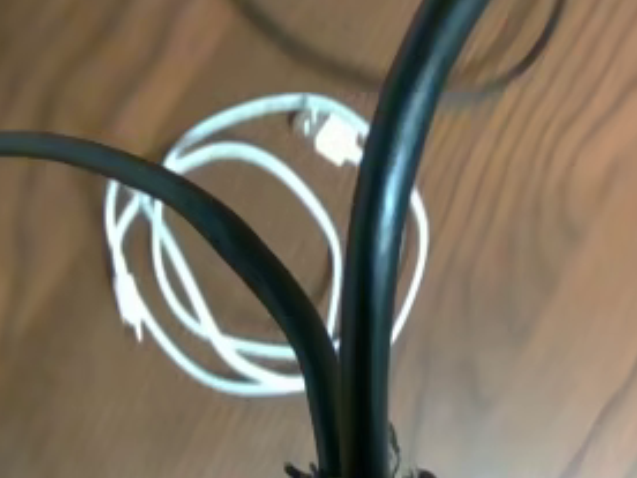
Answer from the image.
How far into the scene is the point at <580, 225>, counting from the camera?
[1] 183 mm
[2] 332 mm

[2] 332 mm

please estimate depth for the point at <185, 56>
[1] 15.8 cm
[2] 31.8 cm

[2] 31.8 cm

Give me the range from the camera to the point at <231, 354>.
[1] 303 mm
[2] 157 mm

[1] 303 mm

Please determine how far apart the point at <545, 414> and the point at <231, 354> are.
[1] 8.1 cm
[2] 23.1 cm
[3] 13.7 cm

[3] 13.7 cm

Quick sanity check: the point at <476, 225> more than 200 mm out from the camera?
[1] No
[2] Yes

[2] Yes

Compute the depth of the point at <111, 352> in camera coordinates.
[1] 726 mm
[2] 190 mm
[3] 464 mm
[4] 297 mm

[4] 297 mm

